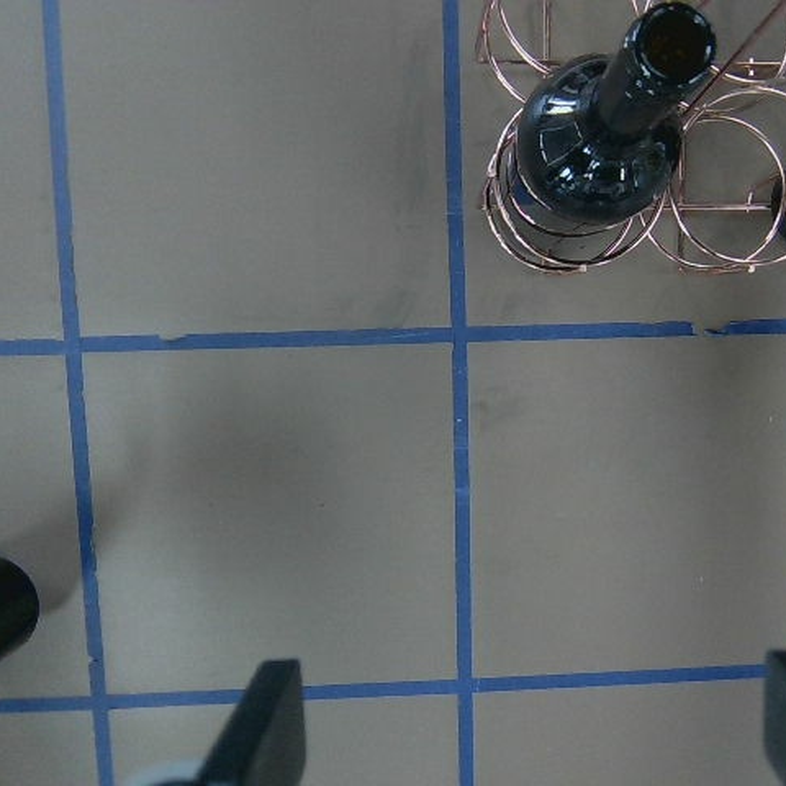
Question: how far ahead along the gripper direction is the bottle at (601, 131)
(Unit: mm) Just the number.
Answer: 142

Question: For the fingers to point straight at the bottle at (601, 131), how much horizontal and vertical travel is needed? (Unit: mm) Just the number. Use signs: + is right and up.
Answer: [37, 146]

